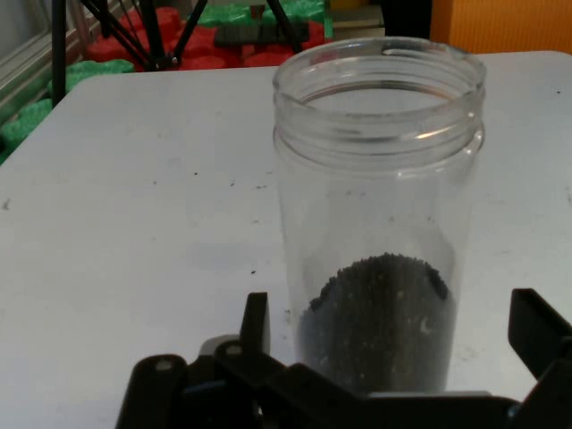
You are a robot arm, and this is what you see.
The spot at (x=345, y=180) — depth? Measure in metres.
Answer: Around 0.148 metres
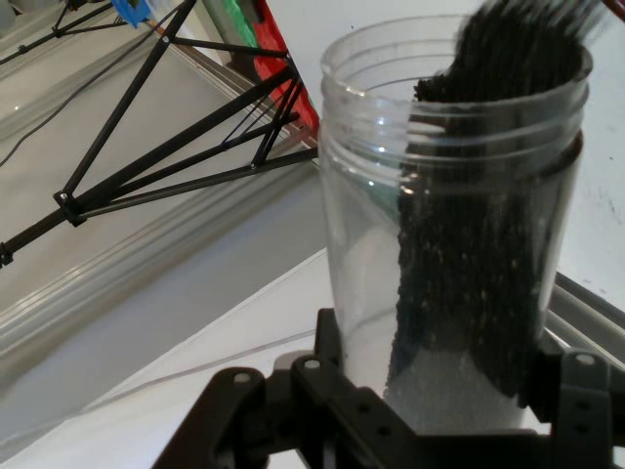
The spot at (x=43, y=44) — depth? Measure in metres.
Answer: Around 3.387 metres
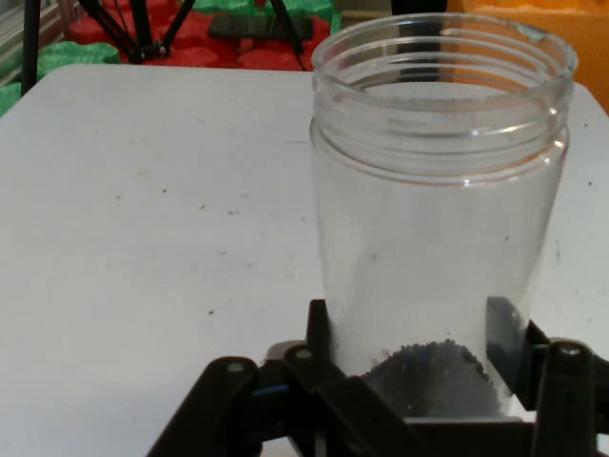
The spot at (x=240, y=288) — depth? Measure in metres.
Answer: Around 0.381 metres
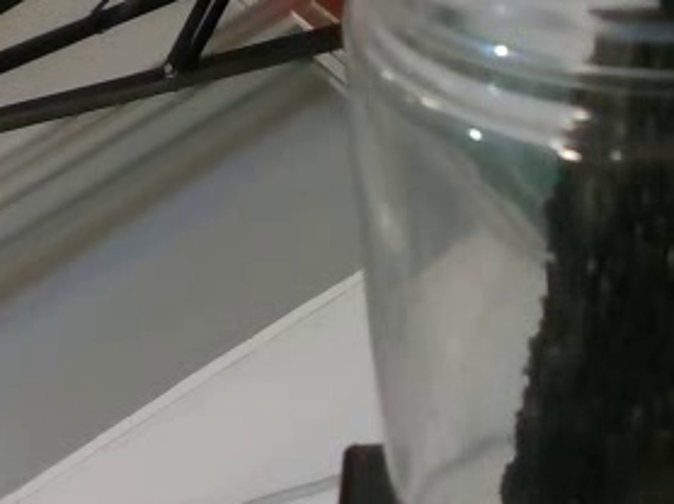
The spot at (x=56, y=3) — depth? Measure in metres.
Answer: Around 1.547 metres
